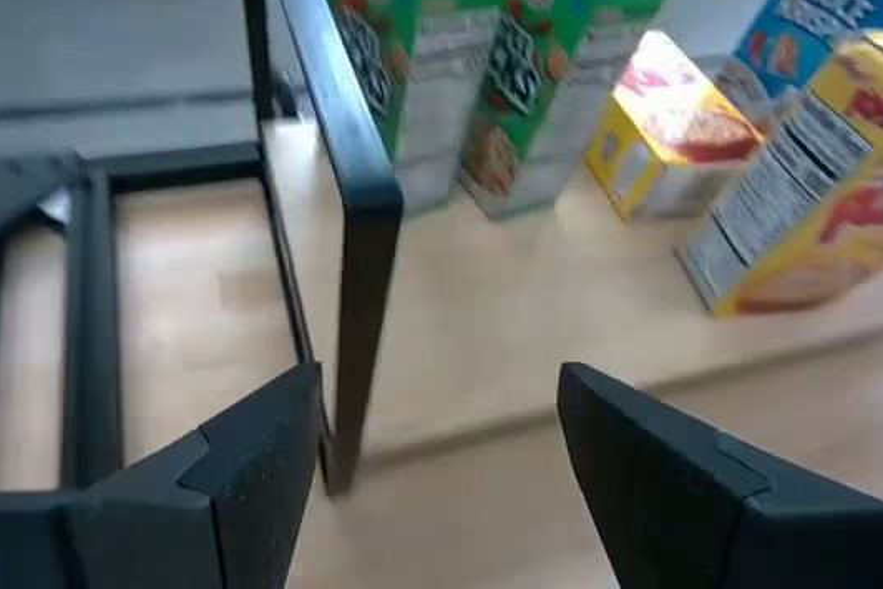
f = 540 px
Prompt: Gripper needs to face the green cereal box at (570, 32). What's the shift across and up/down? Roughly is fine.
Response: That's 54 mm right and 80 mm up.

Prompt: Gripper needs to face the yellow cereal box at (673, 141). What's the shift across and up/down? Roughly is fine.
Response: That's 129 mm right and 36 mm up.

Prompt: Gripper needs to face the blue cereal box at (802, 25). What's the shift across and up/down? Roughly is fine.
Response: That's 205 mm right and 94 mm up.

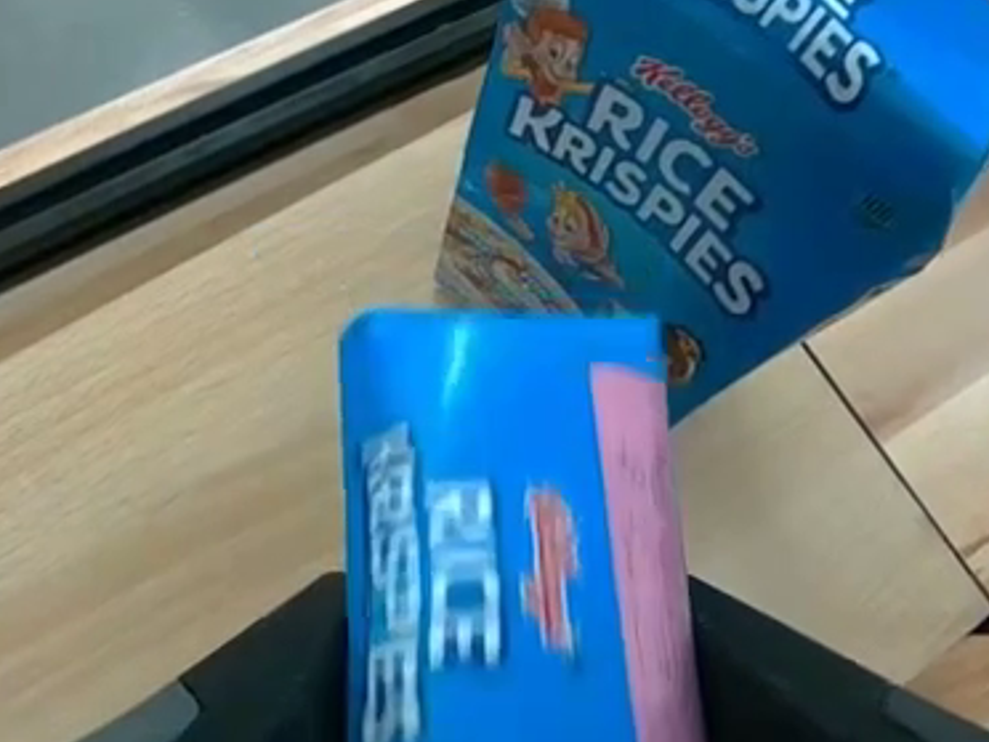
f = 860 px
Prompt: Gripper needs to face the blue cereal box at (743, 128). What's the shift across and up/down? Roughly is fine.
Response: That's 35 mm right and 59 mm up.

